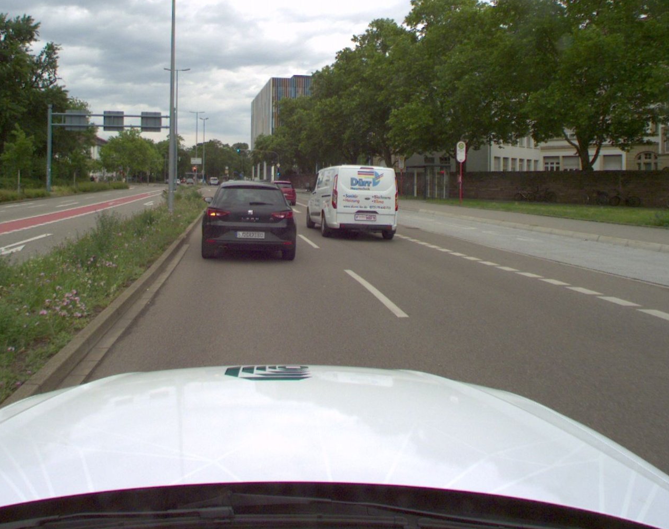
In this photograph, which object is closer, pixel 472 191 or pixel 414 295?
pixel 414 295

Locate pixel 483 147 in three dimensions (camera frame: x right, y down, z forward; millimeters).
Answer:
(16249, -12945, 58639)

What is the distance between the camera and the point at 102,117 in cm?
4097

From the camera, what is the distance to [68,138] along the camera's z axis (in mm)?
62513

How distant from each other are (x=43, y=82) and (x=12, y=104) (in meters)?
8.66

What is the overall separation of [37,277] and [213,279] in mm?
2388

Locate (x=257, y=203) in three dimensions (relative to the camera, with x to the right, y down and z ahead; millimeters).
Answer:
(-1297, -978, 8351)

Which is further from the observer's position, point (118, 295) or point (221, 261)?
point (221, 261)

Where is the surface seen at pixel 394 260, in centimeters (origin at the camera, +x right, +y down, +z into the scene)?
(109, -11, 1018)

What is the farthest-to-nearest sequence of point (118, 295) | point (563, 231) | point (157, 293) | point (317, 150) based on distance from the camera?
point (317, 150) > point (563, 231) > point (157, 293) > point (118, 295)

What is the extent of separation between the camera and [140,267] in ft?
24.7

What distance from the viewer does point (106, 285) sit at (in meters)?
6.17

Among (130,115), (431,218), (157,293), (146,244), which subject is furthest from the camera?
(130,115)

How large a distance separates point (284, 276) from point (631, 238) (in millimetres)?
9957

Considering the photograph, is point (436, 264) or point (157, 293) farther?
point (436, 264)

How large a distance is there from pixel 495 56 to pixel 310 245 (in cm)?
2781

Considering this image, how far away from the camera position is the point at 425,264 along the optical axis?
389 inches

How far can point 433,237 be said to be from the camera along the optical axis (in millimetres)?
15624

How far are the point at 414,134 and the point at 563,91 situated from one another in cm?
1096

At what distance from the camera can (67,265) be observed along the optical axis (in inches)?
254

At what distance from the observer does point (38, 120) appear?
5218cm

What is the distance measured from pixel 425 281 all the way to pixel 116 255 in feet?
15.7

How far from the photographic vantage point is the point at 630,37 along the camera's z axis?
3074 cm
